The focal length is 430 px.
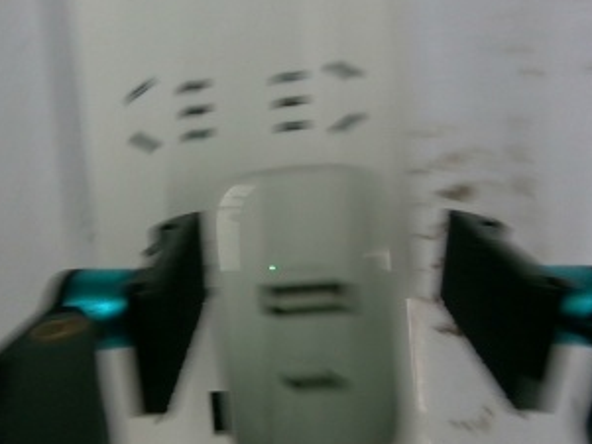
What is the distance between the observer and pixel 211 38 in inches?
4.35

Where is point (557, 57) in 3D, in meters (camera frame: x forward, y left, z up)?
(0.138, -0.083, 0.052)

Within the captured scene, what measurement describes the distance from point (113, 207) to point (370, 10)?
85 mm

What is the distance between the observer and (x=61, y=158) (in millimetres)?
141

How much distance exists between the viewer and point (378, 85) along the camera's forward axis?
0.111 m

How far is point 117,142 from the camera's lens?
11.2 centimetres

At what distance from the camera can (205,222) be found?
4.40 inches

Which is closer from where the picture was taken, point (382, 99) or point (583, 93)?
point (382, 99)

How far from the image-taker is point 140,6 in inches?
4.34

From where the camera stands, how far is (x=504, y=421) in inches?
5.72

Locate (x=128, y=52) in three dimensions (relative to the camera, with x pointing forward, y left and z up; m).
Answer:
(0.111, 0.044, 0.045)

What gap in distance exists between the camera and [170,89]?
11.1 centimetres

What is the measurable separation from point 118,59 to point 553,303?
0.113 metres

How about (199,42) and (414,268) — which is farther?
(414,268)

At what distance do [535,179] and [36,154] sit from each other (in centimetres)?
16.6

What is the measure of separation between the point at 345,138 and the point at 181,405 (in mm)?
85

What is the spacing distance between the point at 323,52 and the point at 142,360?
85 millimetres

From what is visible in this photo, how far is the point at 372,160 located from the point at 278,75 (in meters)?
0.033

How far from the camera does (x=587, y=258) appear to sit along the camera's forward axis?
0.142m

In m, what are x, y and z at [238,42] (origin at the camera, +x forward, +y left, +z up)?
(0.111, 0.015, 0.047)
